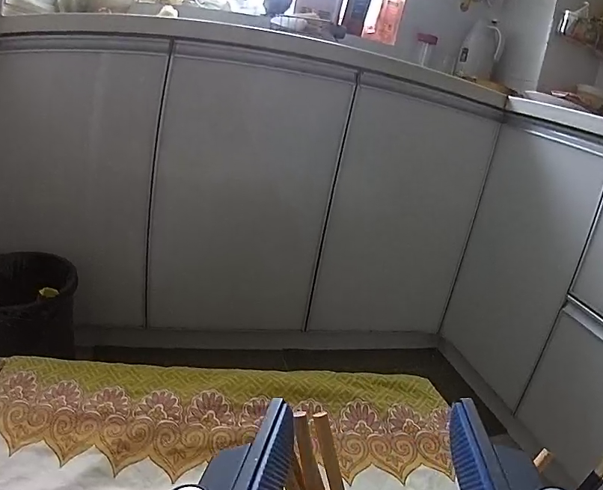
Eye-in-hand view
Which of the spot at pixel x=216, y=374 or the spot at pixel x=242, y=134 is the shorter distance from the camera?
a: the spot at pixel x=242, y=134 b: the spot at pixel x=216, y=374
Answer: b
